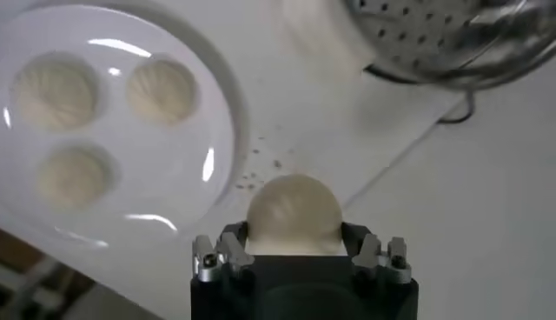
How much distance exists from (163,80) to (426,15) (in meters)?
0.310

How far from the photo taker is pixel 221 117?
1.290 feet

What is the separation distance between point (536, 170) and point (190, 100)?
70.5 cm

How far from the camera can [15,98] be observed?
330 mm

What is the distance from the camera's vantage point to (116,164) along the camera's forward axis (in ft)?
1.267

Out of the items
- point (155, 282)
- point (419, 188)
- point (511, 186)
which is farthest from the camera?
point (511, 186)

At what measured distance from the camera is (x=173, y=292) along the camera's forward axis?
1.555 ft

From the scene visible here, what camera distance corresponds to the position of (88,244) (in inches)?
16.27

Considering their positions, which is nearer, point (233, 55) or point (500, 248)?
point (233, 55)

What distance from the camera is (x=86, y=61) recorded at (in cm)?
33.9

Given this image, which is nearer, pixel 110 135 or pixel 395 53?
pixel 395 53

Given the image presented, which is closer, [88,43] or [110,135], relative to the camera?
[88,43]

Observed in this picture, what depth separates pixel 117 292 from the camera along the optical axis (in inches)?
17.72

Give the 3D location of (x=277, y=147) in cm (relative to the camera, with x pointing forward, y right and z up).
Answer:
(44.0, -0.6, 2.4)

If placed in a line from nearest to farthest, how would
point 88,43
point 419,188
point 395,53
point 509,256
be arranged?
point 395,53, point 88,43, point 419,188, point 509,256

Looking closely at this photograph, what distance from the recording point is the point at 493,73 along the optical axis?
25.1 cm

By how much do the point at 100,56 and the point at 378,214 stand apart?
1.614ft

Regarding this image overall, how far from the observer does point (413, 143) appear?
0.502m

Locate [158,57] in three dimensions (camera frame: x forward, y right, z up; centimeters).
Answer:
(35.5, -15.2, 13.1)

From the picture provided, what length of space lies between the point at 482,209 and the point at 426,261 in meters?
0.161

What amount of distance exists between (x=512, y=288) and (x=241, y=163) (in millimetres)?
779

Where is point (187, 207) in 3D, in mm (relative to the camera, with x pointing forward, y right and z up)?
(428, -140, -65)

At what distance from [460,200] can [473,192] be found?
0.035m
